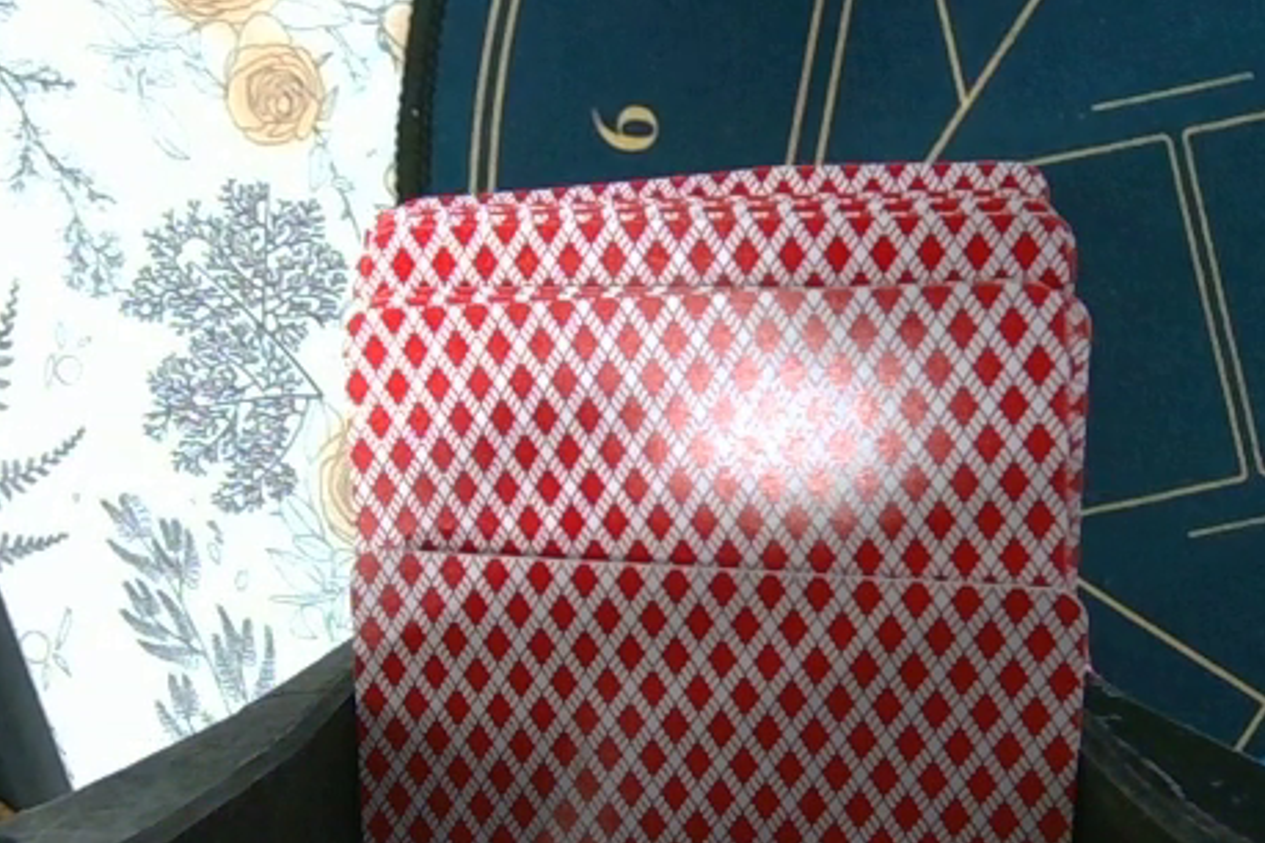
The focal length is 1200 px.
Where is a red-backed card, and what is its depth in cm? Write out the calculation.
Location: (767, 431)
Opposite edges: (354, 435), (1070, 435)
Apparent size = 1070 − 354 = 716 px
Physical size ≈ 6.3 cm
Distance = focal length × physical size ÷ apparent size = 1200 × 6.3 ÷ 716 = 10.6 cm
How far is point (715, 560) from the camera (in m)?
0.103
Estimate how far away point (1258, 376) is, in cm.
29.6
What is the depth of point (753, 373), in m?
0.102
